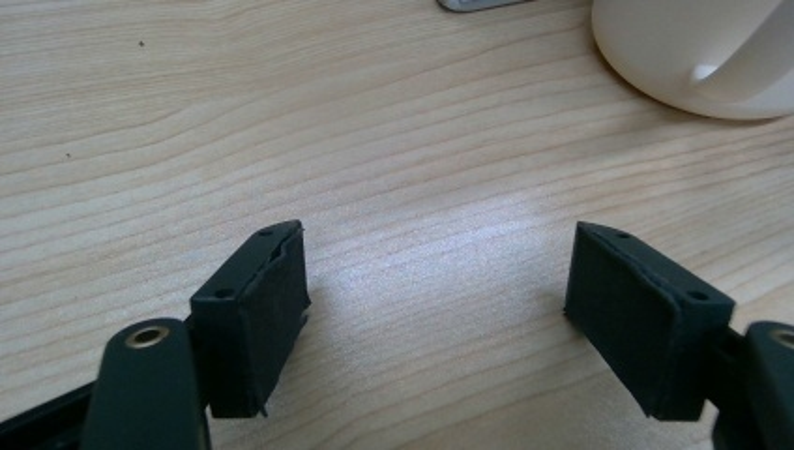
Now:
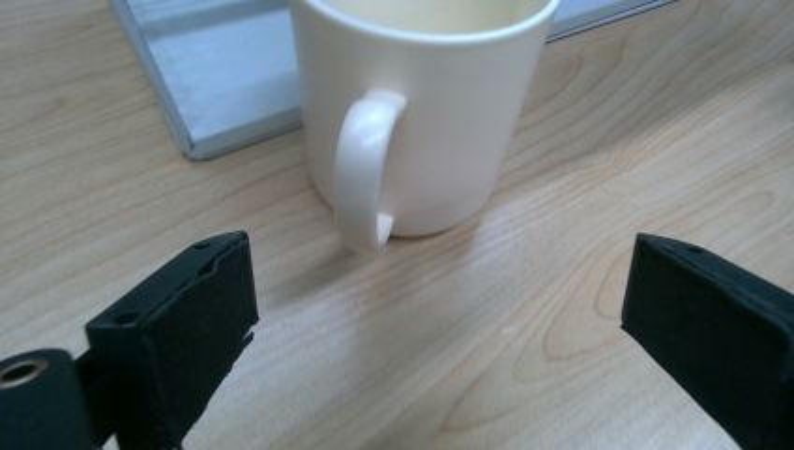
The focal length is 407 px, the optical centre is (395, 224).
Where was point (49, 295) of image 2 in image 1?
[312, 112]
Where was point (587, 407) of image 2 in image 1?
out of view
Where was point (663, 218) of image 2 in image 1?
out of view
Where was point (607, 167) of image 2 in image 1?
out of view
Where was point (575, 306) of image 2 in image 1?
out of view
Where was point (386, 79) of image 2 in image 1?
out of view
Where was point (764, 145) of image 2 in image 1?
out of view
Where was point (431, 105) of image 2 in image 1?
out of view
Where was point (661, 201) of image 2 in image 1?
out of view
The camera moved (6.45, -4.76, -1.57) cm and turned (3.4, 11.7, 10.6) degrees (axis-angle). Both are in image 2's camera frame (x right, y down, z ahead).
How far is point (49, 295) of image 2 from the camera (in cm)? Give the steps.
Same point in image 1: (312, 112)
Lens distortion: small
With the camera's turn undone = (312, 112) rotated by (-3.4, -11.7, -10.6) degrees = (204, 157)
Disparity in x = 204 − 49 = 155 px
Pixels from centre = 204 − 395 = -191 px
Depth = (focal length × move right − pixels from centre × move ahead) / disparity = (407 × 6.45 − (-191) × (-1.57)) / 155 = (2625.15 − 299.87) / 155 = 2325.28 / 155 = 15.0 cm
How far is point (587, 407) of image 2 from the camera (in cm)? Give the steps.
Same point in image 1: out of view, so can't triangulate
Estimated depth ≈ 13.8 cm
